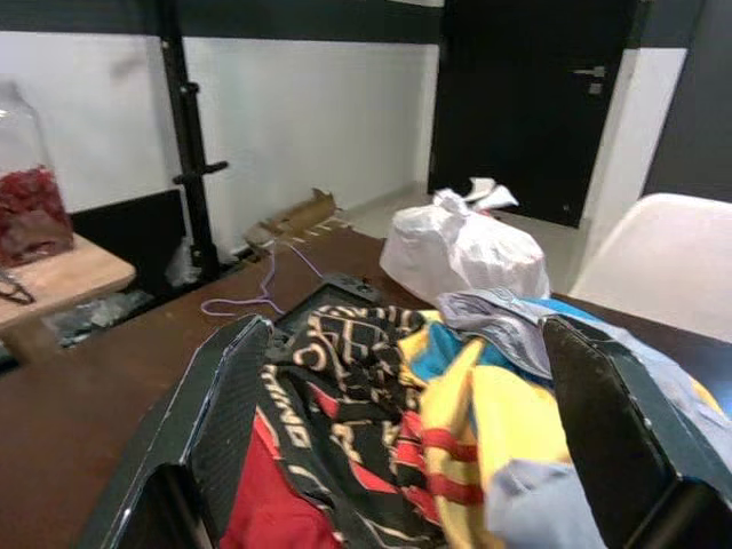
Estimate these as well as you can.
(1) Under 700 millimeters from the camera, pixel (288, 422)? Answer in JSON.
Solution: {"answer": true}
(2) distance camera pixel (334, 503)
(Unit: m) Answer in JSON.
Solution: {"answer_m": 0.301}
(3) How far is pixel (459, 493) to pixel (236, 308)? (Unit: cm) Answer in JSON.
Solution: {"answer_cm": 44.3}
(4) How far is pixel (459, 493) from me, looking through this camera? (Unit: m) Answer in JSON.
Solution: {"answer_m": 0.285}
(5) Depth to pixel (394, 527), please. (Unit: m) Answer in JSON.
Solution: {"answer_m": 0.299}
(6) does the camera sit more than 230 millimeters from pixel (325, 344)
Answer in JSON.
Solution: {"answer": true}
